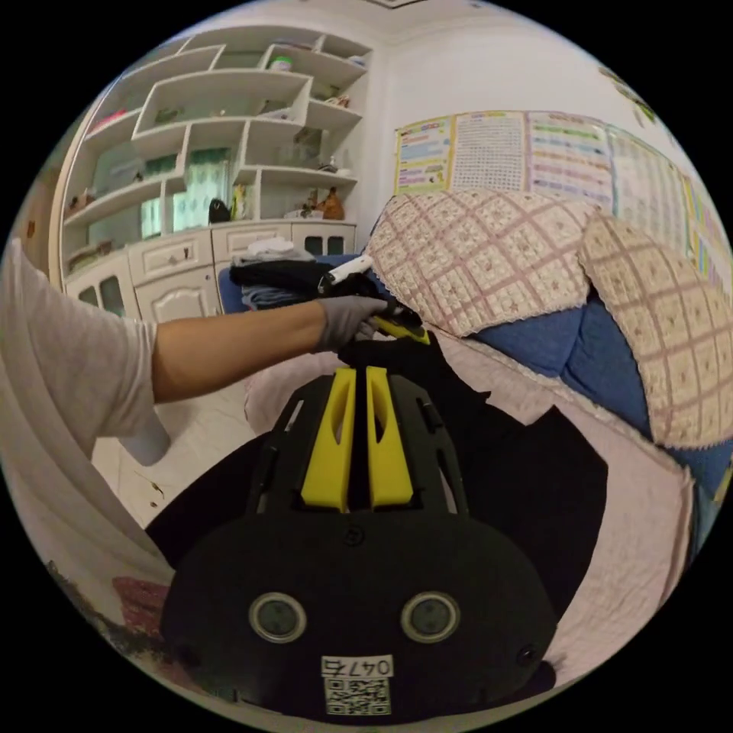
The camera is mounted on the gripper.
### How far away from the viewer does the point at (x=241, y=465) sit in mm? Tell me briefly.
285 millimeters from the camera.

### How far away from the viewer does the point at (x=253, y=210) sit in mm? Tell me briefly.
1137 millimeters from the camera.

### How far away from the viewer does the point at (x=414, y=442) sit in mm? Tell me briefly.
76 millimeters from the camera.

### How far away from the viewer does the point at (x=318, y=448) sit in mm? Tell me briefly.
74 millimeters from the camera.

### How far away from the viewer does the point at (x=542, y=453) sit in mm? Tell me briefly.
331 millimeters from the camera.

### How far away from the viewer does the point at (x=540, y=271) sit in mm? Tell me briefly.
538 millimeters from the camera.

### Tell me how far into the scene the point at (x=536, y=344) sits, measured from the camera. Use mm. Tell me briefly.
The point at (x=536, y=344) sits about 582 millimeters away.

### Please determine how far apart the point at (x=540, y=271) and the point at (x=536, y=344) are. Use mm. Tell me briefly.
It's about 255 millimeters.

